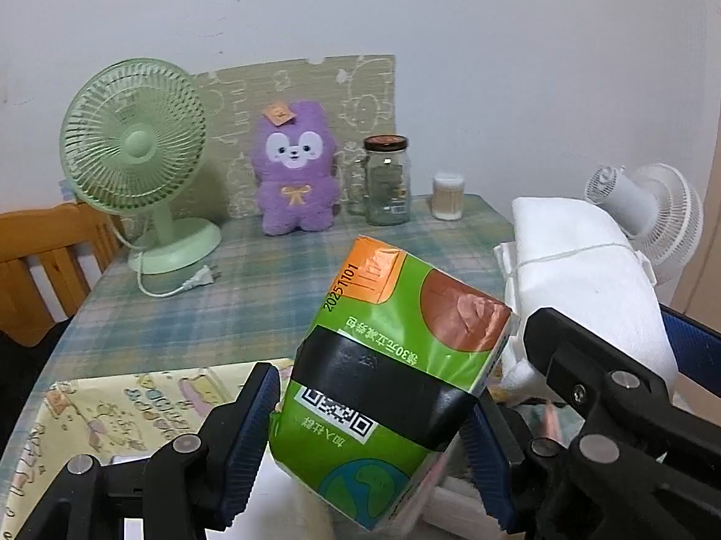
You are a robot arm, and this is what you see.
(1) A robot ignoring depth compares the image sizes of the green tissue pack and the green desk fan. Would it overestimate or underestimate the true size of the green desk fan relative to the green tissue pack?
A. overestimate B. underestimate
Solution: B
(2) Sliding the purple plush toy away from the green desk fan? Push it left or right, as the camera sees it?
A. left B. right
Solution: B
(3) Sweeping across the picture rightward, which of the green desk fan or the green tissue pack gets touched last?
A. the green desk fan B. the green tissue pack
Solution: B
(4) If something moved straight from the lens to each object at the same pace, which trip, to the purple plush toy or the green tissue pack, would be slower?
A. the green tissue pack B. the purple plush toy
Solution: B
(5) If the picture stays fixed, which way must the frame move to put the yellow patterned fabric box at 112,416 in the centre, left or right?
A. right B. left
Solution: B
